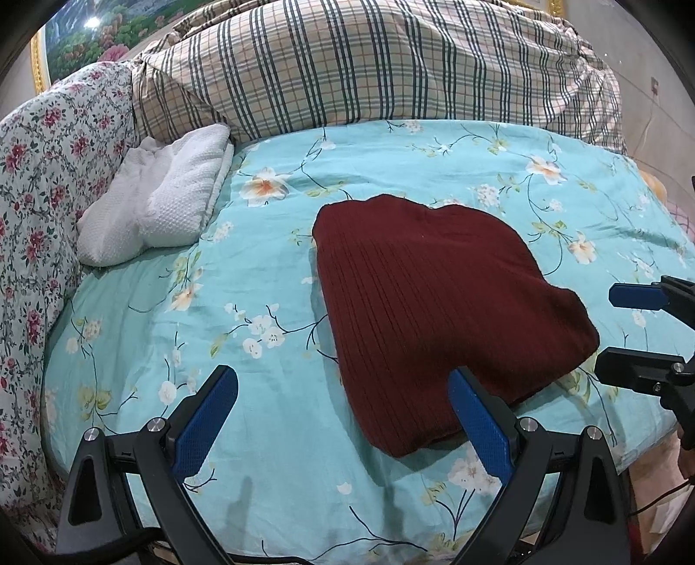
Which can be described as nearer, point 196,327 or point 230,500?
point 230,500

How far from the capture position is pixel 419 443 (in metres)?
0.145

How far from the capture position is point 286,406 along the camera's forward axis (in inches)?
8.43

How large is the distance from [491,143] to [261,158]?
50.7 cm

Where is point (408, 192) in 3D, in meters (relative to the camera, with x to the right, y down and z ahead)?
(0.107, -0.160, 0.400)

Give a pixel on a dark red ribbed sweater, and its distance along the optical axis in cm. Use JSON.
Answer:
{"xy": [434, 304], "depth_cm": 18.5}

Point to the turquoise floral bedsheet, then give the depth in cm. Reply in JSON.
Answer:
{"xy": [261, 304], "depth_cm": 29.1}

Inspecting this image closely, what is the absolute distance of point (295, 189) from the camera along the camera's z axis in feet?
1.432

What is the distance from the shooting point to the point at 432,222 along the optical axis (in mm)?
293

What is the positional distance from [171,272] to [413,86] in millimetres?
596

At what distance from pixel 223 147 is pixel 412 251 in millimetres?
503

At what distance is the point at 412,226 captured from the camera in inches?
10.57

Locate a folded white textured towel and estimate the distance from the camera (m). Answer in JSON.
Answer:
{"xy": [160, 204], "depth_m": 0.351}

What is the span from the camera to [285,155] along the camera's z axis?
1.612 feet

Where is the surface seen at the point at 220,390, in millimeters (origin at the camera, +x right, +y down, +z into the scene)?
(-50, 40, 97)

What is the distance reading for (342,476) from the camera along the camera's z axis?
0.172 m

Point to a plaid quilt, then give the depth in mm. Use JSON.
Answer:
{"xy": [369, 64], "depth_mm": 407}

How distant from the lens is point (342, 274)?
220 mm

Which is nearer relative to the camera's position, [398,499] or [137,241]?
[398,499]

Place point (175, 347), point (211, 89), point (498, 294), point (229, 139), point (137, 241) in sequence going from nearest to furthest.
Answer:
point (498, 294) < point (175, 347) < point (137, 241) < point (211, 89) < point (229, 139)

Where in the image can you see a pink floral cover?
(38, 182)

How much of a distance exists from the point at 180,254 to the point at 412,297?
14.44 inches
